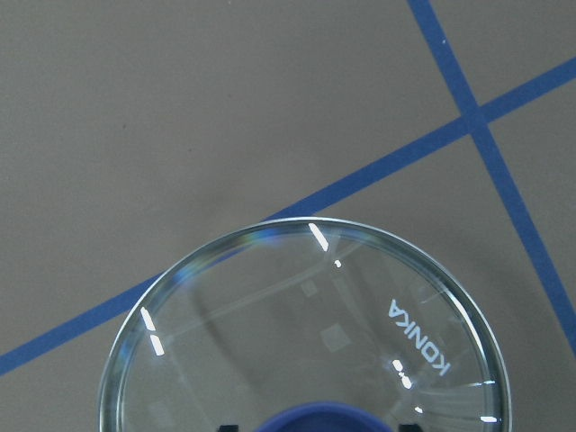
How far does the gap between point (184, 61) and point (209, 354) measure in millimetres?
153

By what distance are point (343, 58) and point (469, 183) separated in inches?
3.71

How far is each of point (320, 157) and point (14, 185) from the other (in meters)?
0.165

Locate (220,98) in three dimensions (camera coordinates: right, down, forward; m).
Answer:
(-0.035, -0.063, 0.220)

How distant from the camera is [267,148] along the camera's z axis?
22.2 cm

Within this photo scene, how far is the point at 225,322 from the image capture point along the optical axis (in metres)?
0.220

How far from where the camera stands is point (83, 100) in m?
0.219

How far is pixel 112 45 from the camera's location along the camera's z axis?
0.217 metres

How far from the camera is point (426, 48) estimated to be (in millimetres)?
217

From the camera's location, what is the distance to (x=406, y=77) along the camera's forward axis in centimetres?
21.9

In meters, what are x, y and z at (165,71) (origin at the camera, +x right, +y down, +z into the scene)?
(-0.064, -0.076, 0.218)

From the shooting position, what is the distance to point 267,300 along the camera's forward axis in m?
0.220

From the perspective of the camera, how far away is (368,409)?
0.214 m

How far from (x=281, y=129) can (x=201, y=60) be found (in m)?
0.054

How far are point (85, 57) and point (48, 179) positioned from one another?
68 millimetres

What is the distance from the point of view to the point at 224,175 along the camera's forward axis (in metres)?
0.224

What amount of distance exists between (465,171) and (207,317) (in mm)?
158

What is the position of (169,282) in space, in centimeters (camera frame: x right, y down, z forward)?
(-5.9, 3.2, 20.8)
